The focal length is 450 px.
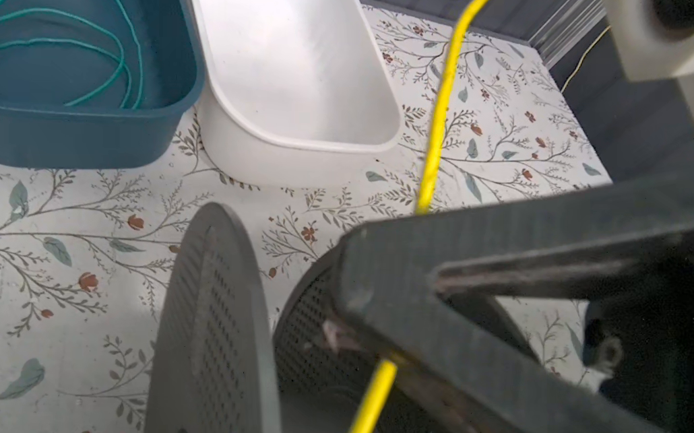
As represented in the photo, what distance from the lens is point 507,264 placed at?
79 mm

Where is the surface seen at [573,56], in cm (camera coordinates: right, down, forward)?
(32.4, -21.4, 82.0)

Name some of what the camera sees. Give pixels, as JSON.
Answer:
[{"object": "teal-green cable", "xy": [48, 12]}]

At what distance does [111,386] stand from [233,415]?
19.0cm

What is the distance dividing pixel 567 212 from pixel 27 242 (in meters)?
0.28

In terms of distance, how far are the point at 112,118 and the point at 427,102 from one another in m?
0.38

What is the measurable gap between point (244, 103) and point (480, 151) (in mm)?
281

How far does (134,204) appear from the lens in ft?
0.98

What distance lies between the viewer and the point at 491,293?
90mm

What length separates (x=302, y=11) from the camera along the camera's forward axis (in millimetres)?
495

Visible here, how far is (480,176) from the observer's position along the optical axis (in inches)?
21.15

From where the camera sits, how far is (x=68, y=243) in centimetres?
25.7

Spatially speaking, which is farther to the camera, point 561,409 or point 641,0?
point 641,0

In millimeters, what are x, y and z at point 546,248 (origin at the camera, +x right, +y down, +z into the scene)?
(29, 5, 78)

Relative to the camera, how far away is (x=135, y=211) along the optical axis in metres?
0.29

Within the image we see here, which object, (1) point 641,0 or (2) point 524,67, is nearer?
(1) point 641,0

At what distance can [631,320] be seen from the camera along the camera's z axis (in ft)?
0.34

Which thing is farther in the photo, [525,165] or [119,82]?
[525,165]
